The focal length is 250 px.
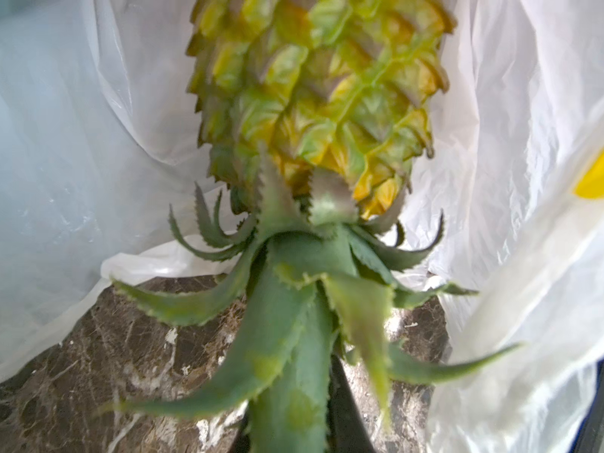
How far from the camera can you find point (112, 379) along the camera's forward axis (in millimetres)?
160

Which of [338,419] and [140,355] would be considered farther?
[140,355]

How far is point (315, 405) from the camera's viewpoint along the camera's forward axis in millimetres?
61

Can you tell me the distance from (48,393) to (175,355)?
0.254 feet

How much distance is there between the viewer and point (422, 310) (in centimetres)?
18.5

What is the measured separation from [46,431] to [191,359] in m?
0.092

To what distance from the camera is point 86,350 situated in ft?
0.527

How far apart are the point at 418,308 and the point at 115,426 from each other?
212 millimetres

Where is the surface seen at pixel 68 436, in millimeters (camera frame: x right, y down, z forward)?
(-143, 120, 153)

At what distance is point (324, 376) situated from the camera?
0.213 feet

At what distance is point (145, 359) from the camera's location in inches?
6.43

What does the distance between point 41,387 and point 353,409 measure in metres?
0.205

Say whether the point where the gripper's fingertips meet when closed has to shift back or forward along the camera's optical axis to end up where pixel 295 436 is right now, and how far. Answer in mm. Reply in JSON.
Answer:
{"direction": "back", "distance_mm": 39}

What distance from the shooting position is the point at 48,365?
0.157 metres

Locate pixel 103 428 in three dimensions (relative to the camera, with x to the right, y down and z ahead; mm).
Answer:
(-123, 118, 155)

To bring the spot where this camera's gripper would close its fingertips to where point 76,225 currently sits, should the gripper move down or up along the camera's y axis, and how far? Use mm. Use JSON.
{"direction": "up", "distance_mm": 51}

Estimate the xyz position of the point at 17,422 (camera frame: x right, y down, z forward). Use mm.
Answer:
(-173, 112, 151)

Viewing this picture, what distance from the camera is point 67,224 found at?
0.170m

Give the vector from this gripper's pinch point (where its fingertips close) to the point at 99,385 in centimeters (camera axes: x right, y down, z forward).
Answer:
(-12.7, 4.4, 6.3)

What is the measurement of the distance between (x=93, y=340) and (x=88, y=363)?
1.3 cm

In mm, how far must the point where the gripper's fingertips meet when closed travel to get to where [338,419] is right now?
39

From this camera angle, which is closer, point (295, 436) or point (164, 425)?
point (295, 436)

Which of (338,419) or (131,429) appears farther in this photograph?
(131,429)

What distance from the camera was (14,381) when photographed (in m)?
0.154

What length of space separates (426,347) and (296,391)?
15.8 cm
